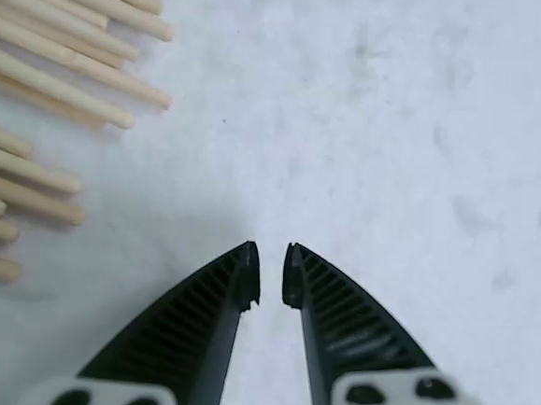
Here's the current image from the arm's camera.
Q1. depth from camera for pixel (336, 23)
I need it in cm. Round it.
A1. 18 cm from the camera.

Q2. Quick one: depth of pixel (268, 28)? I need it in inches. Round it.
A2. I'd say 7 in.

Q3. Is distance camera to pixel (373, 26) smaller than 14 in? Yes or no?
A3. Yes

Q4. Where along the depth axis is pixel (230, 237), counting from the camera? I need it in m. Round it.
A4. Depth: 0.16 m.

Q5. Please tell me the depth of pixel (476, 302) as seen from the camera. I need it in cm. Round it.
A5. I'd say 20 cm.

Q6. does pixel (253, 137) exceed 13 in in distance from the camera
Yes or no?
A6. No

